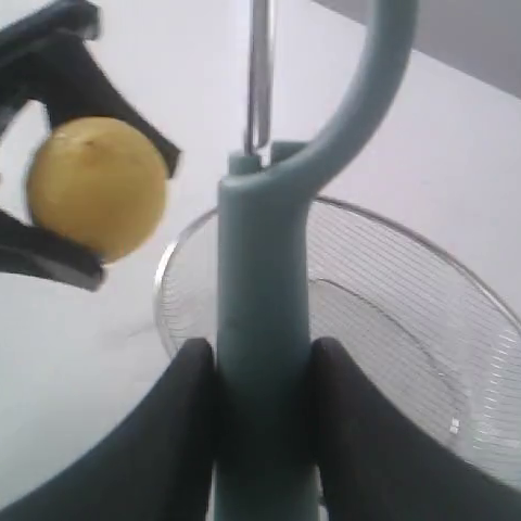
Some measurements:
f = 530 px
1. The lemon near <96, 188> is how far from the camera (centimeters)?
roughly 21.0 cm
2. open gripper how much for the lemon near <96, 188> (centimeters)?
roughly 5.6 cm
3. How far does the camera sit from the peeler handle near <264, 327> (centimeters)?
roughly 10.1 cm
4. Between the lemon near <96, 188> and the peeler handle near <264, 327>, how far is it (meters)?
roughly 0.132 m
